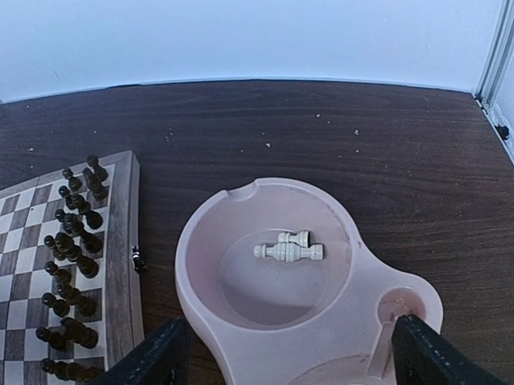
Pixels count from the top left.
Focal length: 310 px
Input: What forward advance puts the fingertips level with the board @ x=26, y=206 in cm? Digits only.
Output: 17
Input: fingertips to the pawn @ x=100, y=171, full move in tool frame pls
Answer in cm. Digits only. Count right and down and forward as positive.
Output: (-21, 3, 21)
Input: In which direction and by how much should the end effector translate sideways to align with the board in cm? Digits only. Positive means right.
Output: -32
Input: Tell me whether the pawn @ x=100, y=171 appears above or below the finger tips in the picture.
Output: Above.
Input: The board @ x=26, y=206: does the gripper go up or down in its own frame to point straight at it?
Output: down
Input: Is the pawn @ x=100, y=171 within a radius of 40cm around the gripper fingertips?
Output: Yep.
